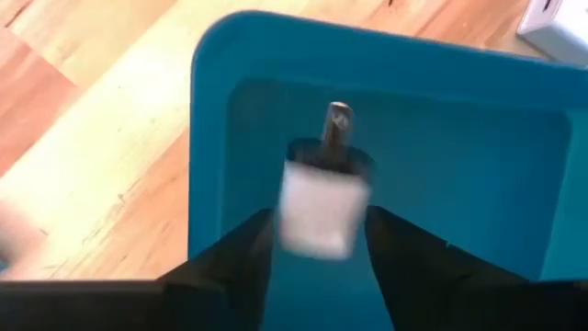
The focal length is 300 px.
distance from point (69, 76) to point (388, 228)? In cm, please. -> About 15.1 centimeters
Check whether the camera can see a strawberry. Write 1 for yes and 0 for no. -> 0
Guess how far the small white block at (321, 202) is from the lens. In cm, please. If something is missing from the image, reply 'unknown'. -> About 9.7 centimeters
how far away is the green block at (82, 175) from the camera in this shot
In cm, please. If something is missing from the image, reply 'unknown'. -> unknown
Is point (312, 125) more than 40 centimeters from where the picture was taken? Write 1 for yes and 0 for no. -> 0
